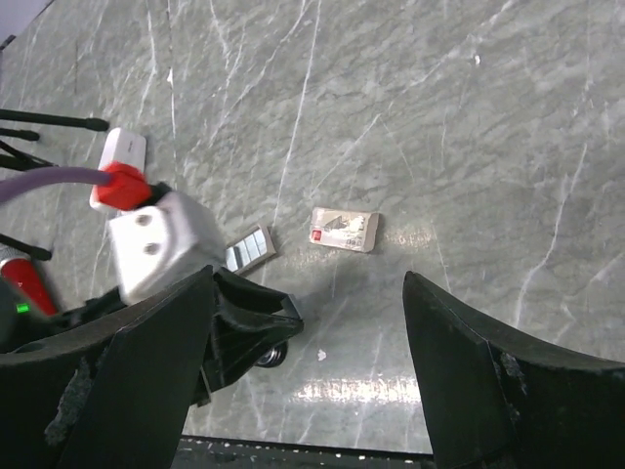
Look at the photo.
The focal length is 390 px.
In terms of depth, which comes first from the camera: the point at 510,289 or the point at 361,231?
The point at 510,289 is the nearer one.
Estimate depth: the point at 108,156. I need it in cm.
Around 45.2 centimetres.
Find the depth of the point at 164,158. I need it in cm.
Its depth is about 46.5 centimetres.
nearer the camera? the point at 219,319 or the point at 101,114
The point at 219,319 is closest.
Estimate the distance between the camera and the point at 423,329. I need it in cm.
Roughly 11.9 centimetres from the viewpoint.
